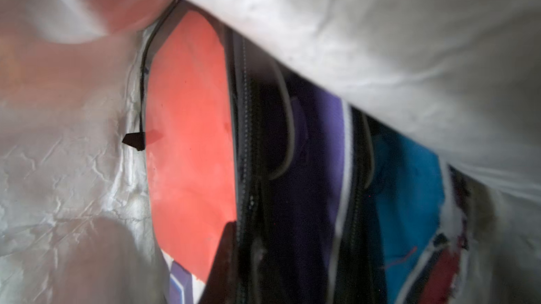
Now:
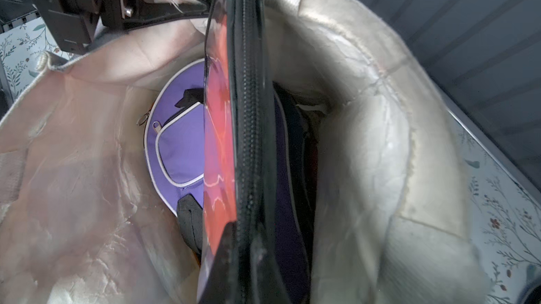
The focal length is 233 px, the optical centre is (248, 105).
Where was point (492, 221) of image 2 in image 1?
out of view
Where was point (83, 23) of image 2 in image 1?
out of view
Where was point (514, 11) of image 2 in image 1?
out of view
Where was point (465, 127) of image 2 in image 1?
out of view
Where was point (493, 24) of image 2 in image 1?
out of view
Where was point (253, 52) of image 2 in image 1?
moved
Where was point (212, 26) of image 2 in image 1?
moved
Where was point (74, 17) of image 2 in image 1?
out of view
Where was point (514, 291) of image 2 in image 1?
out of view
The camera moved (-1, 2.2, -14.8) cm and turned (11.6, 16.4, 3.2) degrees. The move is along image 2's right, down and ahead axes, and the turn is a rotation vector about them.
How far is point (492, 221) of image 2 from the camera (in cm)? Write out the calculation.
In image 1: out of view, so can't triangulate
Depth ≈ 38.4 cm
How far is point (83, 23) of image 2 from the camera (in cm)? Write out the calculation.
In image 1: out of view, so can't triangulate
Depth ≈ 12.8 cm
